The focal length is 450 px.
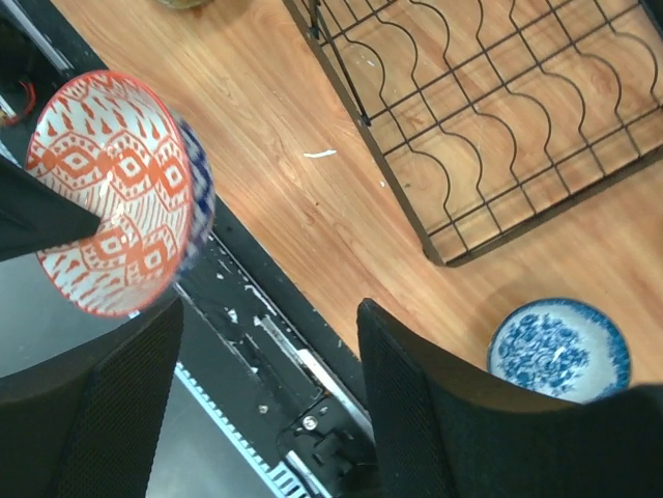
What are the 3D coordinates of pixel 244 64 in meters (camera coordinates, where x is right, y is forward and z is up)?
(-0.093, 0.470, 0.198)

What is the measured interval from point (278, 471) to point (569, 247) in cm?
37.6

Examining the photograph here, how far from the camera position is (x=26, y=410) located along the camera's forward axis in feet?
0.187

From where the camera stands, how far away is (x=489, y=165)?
0.464 meters

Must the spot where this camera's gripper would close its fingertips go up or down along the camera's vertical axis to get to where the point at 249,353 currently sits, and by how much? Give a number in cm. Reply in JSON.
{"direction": "down", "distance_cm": 9.3}

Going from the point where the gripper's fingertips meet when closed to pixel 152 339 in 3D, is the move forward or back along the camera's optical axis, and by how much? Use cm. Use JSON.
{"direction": "back", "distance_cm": 3.5}

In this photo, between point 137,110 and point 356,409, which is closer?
point 137,110

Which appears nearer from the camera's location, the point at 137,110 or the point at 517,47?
the point at 137,110

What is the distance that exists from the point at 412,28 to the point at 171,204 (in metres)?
0.343

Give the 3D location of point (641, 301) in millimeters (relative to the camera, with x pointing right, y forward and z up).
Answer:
(299, 462, -51)

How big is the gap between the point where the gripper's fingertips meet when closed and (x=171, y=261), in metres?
0.112

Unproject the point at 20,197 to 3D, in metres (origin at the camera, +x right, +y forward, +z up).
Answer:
(-0.161, 0.215, 0.027)

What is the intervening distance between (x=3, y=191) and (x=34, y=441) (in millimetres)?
202

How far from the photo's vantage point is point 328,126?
0.468 metres

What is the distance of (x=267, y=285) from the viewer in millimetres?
475

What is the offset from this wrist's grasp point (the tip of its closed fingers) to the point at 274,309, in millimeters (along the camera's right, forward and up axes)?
(-41, 327, -46)

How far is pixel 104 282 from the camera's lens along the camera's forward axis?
0.762 ft

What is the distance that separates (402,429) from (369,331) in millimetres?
37

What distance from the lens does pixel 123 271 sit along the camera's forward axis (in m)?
0.241

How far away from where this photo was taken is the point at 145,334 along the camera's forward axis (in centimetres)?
10.6

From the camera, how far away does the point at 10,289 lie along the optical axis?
0.480m

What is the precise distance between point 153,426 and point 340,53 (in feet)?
1.431

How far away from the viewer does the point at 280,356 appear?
18.61 inches

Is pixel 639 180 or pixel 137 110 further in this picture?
pixel 639 180

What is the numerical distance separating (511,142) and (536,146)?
2.4cm
